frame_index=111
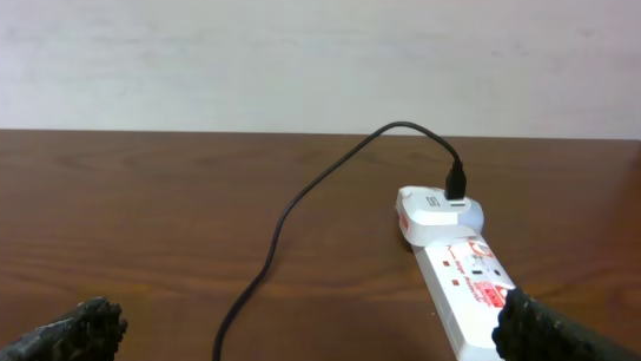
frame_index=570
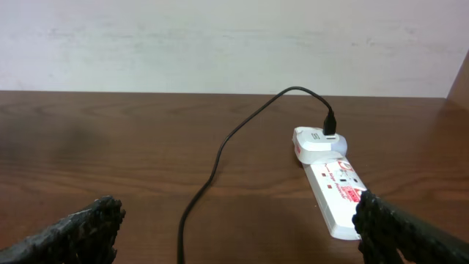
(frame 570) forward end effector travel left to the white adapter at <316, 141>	0.223 m
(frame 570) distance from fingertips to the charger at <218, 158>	0.263 m
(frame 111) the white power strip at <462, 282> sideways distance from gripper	right 0.124 m
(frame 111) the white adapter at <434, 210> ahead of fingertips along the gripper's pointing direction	0.224 m
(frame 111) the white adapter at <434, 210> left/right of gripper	right
